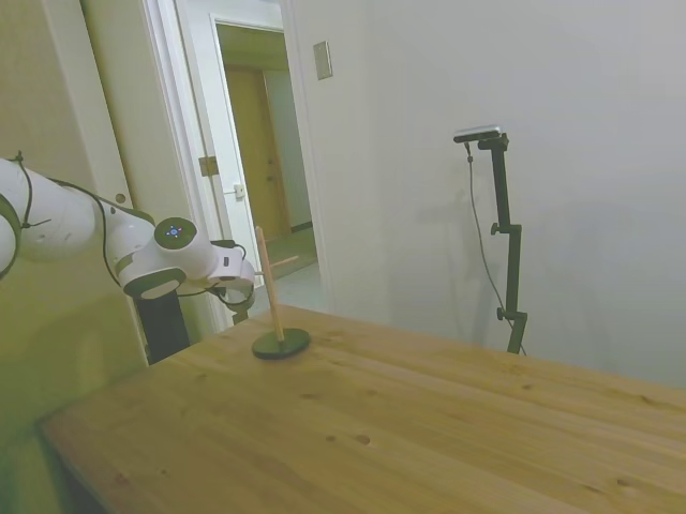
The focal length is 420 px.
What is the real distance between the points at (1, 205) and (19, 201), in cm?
7.6
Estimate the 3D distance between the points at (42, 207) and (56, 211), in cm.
2.0
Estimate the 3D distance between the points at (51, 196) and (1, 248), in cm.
14.8
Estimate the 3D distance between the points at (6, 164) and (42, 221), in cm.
7.3
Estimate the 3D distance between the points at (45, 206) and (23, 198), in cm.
2.9
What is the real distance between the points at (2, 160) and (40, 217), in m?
0.075
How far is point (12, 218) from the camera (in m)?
0.437
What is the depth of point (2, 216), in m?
0.420
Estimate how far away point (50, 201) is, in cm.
53.4
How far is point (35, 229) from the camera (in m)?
0.521
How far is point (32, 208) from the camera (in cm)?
51.0
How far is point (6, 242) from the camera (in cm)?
41.9
